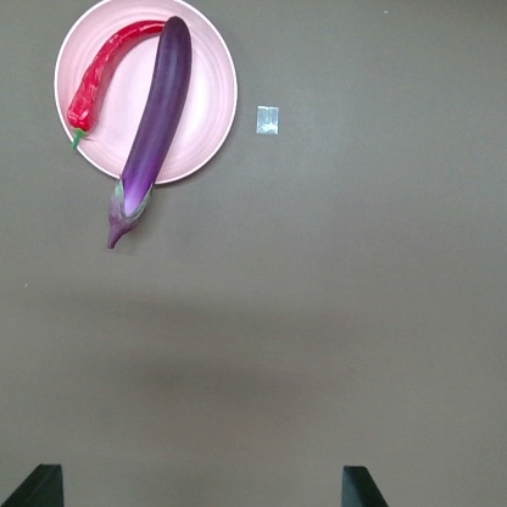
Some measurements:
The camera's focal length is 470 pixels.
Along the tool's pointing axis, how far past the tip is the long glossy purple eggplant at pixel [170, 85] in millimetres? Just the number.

348

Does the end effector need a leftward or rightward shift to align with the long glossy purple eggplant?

left

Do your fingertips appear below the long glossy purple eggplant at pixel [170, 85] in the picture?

yes

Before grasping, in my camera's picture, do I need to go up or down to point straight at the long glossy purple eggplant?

up

